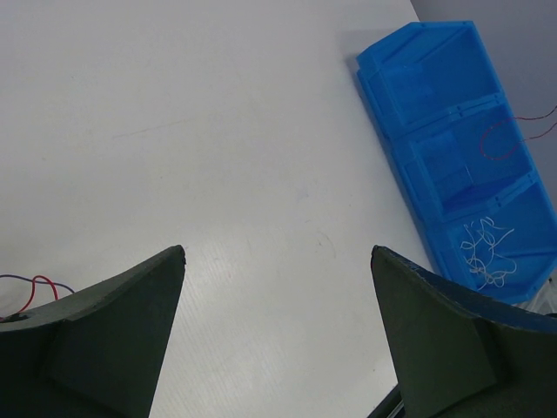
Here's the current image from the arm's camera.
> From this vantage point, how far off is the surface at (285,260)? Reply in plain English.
The surface at (285,260) sits 17.3 inches from the camera.
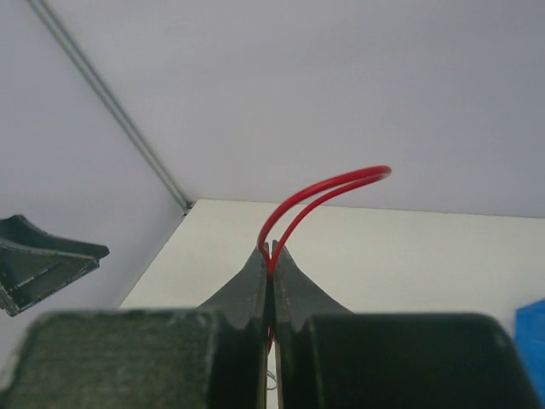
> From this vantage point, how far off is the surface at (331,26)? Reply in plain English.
The surface at (331,26) sits 20.1 inches from the camera.
